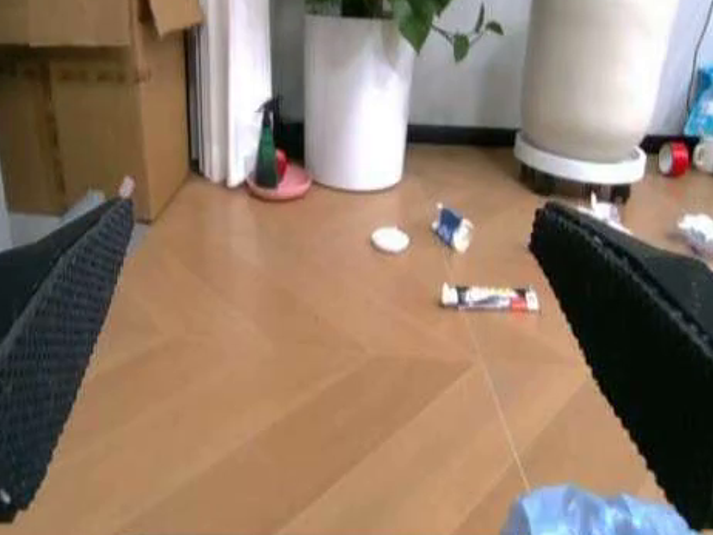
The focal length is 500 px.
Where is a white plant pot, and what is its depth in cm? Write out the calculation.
Position in the image: (360, 60)
Opposite edges: (306, 101), (408, 108)
Size in pixels = sqrt((408 - 306)^2 + (108 - 101)^2) = 102 px
True size: about 31.9 cm
Distance from the camera = focal length * true size / size in pixels = 500 * 31.9 / 102 = 156.4 cm
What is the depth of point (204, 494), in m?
0.669
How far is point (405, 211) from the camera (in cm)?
145.7
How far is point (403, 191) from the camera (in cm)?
158.1
